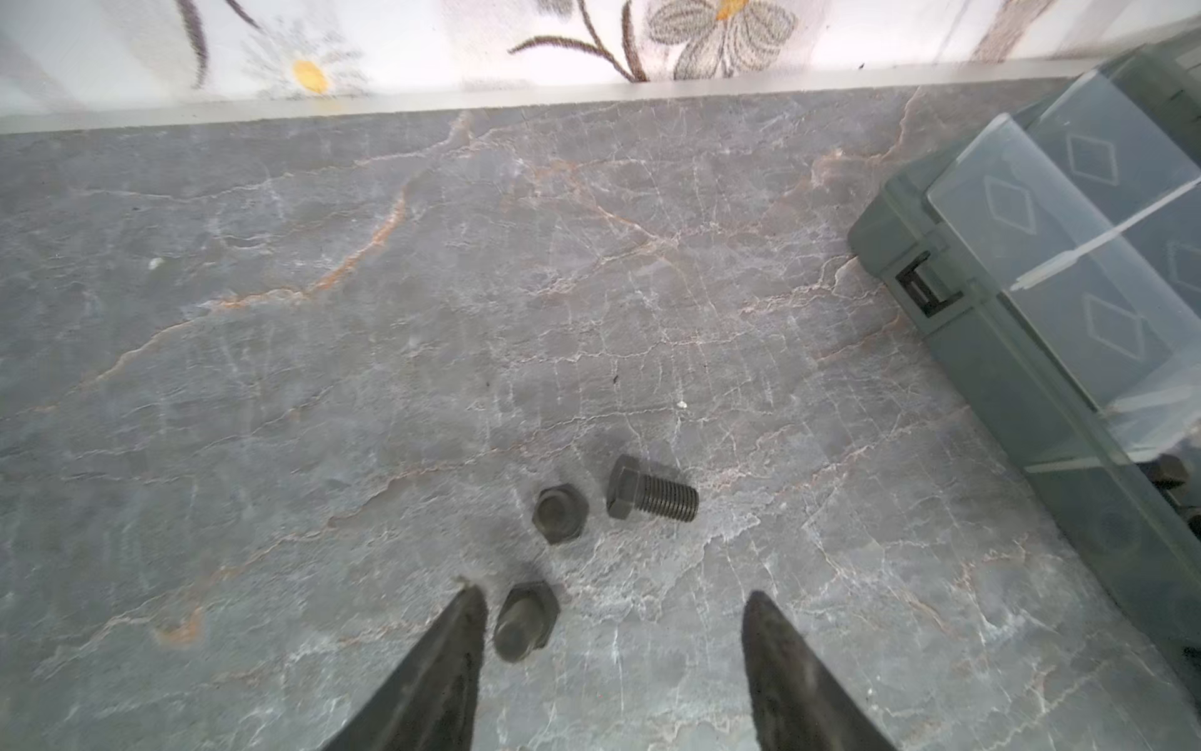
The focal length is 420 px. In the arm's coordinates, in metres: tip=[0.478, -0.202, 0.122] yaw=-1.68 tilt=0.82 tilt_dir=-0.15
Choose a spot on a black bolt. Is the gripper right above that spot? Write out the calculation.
Black bolt: at (527, 621)
Going straight down, the gripper lands at: (599, 574)
Offset right in the image ≈ -0.028 m
Offset up in the image ≈ -0.012 m
Image right, in the arm's axes = (cos(yaw), sin(yaw)) = (cos(-1.68), sin(-1.68)) = (-0.109, -0.994)
Image up, in the arm's axes = (-sin(yaw), cos(yaw)) = (0.994, -0.109)
Move = offset right × image right + offset up × image up = -0.028 × (-0.109, -0.994) + (-0.012) × (0.994, -0.109) = (-0.009, 0.029) m
Target = tip + move = (0.478, -0.202) + (-0.009, 0.029) = (0.469, -0.173) m
Length of the move = √((-0.009)² + 0.029²) = 0.030 m
Lined up (within 0.02 m)? 0.030 ≥ 0.02, so no
